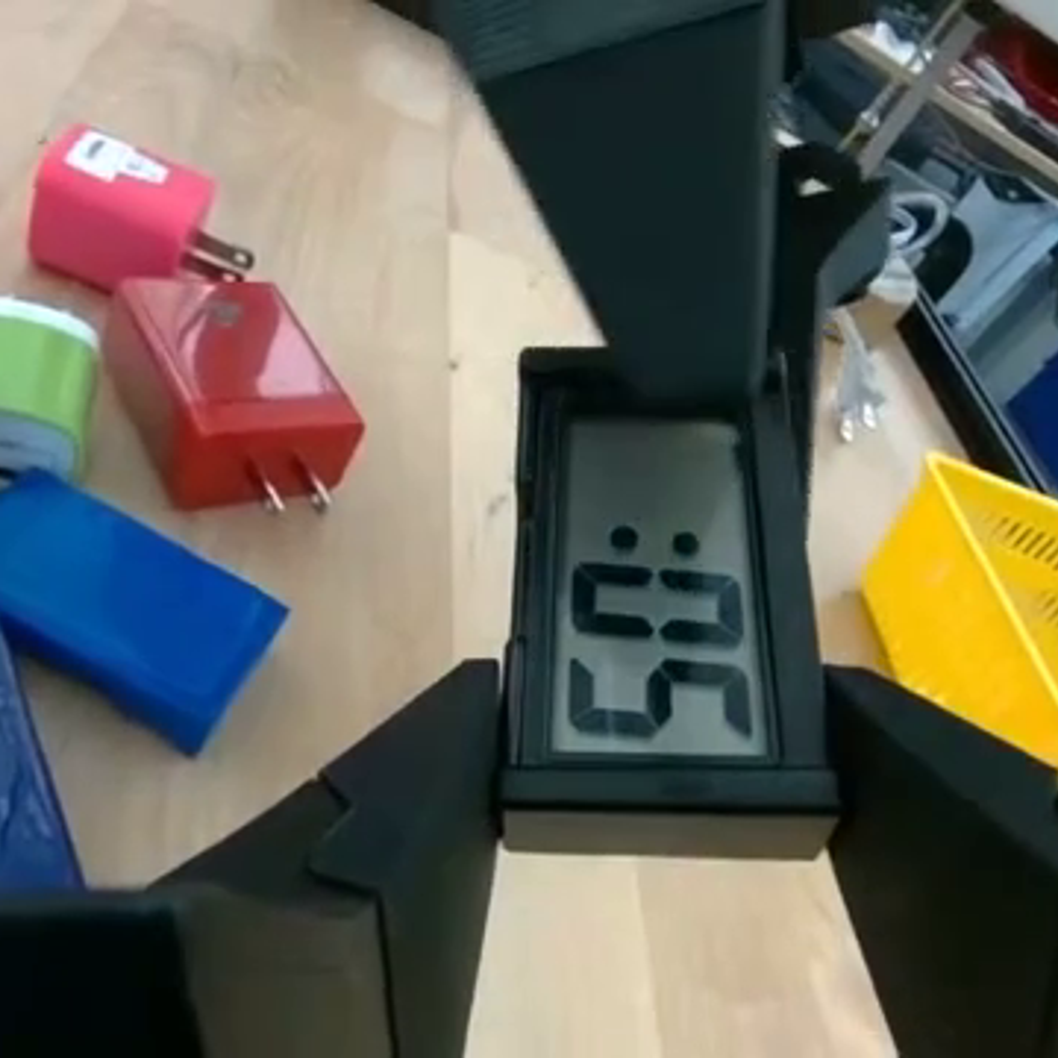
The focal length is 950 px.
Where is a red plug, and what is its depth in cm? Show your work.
Position in the image: (233, 395)
Edge pixels: (121, 395), (345, 395)
Span in the image = 345 - 121 = 224 px
True span ≈ 5.5 cm
Distance = focal length * true span / span in the image = 950 * 5.5 / 224 = 23.3 cm
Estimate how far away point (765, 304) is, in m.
0.10
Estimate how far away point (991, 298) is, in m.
3.30
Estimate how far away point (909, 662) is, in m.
0.33
